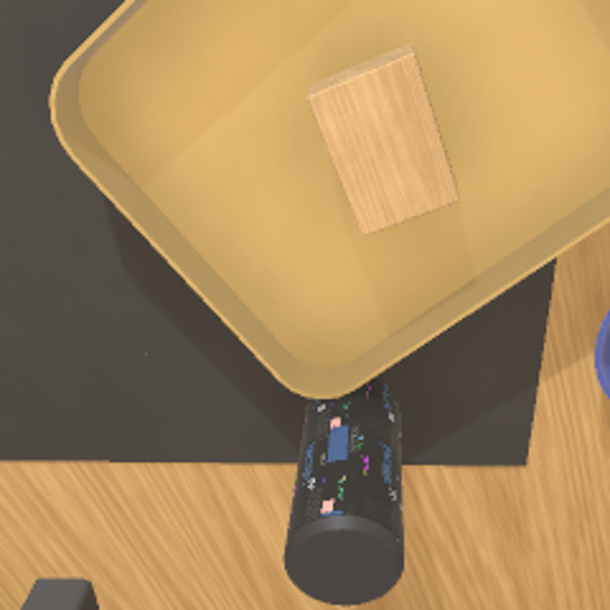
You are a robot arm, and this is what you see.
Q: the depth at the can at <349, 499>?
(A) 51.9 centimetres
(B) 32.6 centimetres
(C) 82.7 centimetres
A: B
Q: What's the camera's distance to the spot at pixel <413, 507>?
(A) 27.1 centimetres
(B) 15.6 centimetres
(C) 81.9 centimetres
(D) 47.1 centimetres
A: D
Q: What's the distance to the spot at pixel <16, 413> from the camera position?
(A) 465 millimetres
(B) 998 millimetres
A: A
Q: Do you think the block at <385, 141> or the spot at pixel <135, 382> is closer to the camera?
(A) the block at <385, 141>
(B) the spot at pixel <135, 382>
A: A
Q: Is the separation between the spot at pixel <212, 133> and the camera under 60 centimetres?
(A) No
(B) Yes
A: B
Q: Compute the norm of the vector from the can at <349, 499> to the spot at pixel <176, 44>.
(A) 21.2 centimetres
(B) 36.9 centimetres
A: A
